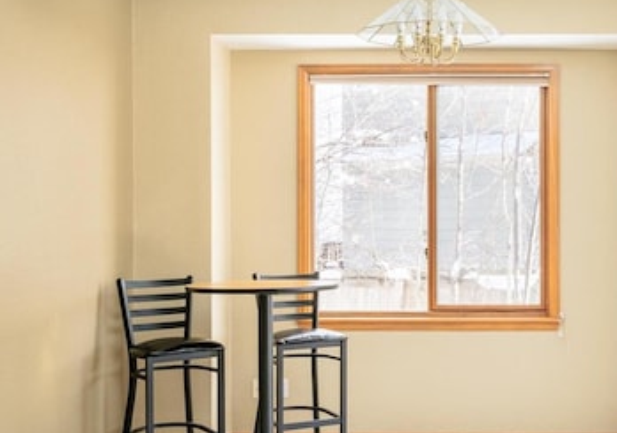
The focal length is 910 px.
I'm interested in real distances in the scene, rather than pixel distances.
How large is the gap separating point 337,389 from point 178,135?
5.62 ft

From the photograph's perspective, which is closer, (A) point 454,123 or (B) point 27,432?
(B) point 27,432

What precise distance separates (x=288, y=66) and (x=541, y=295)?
201 centimetres

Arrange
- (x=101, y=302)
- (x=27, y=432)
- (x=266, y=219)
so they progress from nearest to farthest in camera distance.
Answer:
(x=27, y=432)
(x=101, y=302)
(x=266, y=219)

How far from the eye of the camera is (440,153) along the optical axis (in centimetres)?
537

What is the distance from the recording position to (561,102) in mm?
5182

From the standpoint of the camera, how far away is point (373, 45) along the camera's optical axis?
5147 millimetres

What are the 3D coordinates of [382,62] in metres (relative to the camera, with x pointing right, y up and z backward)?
(0.43, 0.90, -5.34)

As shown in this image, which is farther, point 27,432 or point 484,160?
point 484,160

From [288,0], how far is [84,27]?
3.71 ft

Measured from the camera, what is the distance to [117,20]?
4.86 m

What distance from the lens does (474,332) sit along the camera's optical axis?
17.1ft

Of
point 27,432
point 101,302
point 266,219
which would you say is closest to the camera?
point 27,432

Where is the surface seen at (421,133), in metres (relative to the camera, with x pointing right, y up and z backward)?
(0.67, 0.49, -5.39)

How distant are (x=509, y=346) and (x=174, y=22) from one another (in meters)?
2.62

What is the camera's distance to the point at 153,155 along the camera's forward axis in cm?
509

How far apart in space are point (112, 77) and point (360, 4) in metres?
1.35

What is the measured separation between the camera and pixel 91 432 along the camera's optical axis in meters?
4.42

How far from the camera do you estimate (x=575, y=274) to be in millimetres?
5159

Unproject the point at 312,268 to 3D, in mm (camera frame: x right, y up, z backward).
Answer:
(30, -310, -5396)

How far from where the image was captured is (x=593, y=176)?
515cm

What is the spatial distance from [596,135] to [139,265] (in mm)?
2688

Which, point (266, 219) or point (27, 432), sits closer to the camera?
point (27, 432)
